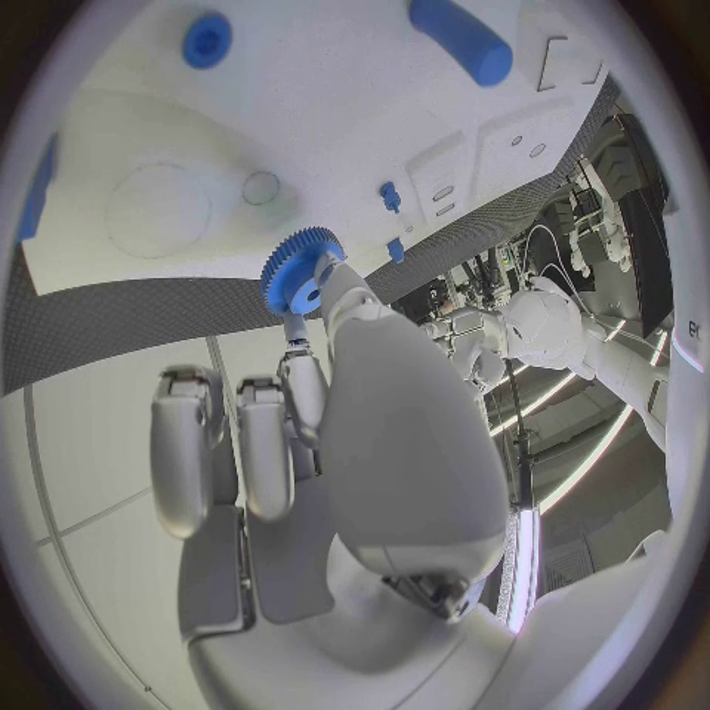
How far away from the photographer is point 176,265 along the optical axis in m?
0.113

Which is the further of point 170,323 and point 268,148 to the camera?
point 170,323

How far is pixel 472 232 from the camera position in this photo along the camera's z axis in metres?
0.339

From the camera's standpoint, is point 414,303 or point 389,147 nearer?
point 389,147

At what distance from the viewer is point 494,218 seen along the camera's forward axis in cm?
29.3

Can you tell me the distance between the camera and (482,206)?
23.6cm

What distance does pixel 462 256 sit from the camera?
0.494m

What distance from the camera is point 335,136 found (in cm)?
8.7

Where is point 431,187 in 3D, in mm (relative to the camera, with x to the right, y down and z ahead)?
(78, -127, 155)

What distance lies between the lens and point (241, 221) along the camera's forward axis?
0.376 ft

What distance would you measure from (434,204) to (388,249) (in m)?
0.096

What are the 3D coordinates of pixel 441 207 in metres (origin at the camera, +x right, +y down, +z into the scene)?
(0.109, -0.138, 0.196)

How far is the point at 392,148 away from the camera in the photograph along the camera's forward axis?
0.355 feet

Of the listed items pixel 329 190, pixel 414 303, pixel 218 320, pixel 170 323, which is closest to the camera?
pixel 329 190

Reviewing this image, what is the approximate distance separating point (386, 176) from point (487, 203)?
0.708ft

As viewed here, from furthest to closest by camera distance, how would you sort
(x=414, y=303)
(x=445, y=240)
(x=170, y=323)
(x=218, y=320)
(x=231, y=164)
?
(x=414, y=303) > (x=445, y=240) > (x=218, y=320) > (x=170, y=323) > (x=231, y=164)

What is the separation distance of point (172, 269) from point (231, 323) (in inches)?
6.39

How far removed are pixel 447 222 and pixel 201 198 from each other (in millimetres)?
293

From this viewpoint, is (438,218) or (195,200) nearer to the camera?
(195,200)

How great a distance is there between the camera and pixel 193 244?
0.350 feet

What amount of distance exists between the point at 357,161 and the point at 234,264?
0.121 meters

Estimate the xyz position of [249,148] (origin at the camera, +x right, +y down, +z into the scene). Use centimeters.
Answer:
(-4.9, -8.2, 7.2)

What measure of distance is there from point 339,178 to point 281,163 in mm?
45
